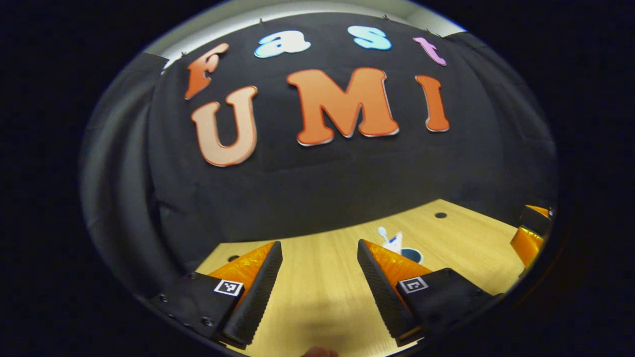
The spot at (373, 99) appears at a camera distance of 495 mm.
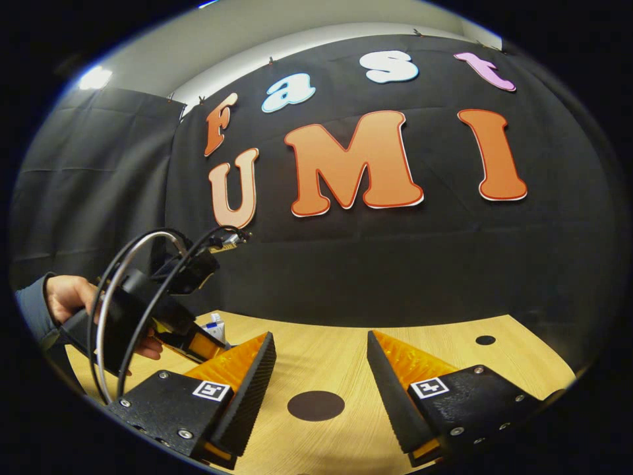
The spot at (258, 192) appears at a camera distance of 678 mm.
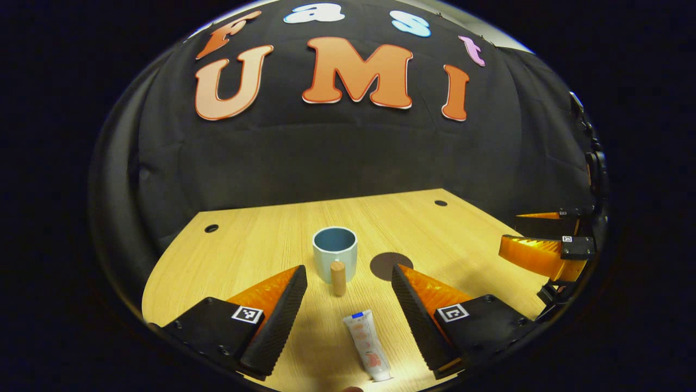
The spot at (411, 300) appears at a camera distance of 87 mm.
